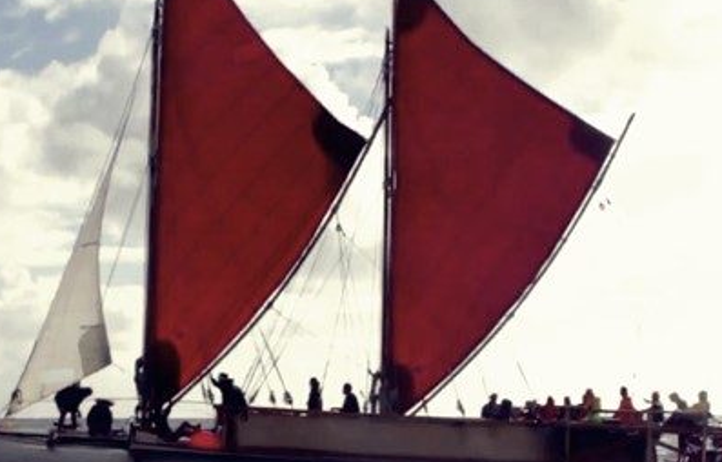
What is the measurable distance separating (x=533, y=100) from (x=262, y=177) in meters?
7.69

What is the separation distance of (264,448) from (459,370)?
5.99m

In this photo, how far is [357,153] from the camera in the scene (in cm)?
3382

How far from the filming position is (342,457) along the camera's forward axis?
101ft

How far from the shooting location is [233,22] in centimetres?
3386

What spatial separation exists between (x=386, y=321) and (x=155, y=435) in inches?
268

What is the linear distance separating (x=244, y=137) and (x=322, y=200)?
2673mm

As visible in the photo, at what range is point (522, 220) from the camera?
3427 cm

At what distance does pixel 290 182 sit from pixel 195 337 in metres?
4.75

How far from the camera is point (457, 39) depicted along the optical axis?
114 feet

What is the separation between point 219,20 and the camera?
111 ft

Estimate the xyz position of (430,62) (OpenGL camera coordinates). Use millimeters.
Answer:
(1895, 4615, -34747)

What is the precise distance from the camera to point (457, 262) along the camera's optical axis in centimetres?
3395

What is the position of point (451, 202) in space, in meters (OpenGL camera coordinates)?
(2.45, 0.76, -34.21)

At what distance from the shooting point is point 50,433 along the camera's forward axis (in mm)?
31167

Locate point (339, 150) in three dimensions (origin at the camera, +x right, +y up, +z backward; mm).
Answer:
(-581, 2155, -33719)

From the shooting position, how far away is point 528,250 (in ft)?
112

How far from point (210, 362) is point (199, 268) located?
98.3 inches
